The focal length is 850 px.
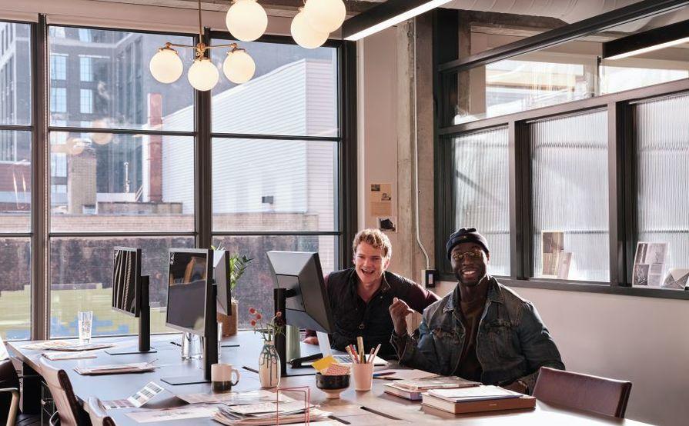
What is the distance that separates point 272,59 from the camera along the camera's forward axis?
6.57 m

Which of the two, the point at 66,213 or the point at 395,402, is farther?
the point at 66,213

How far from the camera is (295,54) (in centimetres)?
662

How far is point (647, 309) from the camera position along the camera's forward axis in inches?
178

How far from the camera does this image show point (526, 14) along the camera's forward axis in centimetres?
572

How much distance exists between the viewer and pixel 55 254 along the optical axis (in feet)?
19.6

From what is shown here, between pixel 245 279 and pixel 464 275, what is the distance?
278 cm

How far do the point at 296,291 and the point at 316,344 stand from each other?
0.87 meters

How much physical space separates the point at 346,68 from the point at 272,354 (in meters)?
3.85

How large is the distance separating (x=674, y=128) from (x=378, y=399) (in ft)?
8.06

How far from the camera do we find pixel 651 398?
452 centimetres

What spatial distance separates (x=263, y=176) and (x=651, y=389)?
328cm

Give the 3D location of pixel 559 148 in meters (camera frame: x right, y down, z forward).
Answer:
(1.36, -0.41, 5.36)

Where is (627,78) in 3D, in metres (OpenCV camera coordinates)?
(1.58, -0.75, 4.73)

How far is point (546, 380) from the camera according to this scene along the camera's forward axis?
316 centimetres

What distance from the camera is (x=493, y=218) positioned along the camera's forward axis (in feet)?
19.8

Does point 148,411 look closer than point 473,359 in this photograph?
Yes

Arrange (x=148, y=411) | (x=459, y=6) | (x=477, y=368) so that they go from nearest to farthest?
(x=148, y=411) < (x=477, y=368) < (x=459, y=6)

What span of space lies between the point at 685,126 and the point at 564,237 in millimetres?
1159

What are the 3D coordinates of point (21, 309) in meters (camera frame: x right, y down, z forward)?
(-2.24, 0.67, 5.87)

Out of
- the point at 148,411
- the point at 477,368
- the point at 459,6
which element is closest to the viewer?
the point at 148,411

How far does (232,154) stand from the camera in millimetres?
6438
